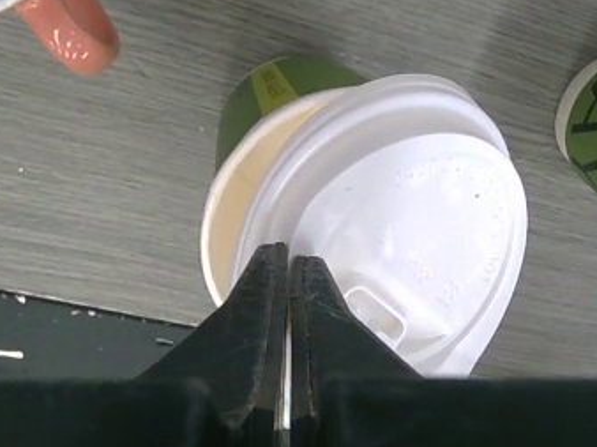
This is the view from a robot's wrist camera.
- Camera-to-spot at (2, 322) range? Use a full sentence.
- From where the picture was taken, the spot at (2, 322) is about 31.1 centimetres away.
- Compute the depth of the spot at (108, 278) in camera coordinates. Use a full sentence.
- From the viewpoint of this photo, the spot at (108, 278) is 31.1 centimetres away.
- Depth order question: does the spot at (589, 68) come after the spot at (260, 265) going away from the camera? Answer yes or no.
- yes
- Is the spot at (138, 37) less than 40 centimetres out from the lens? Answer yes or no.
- yes
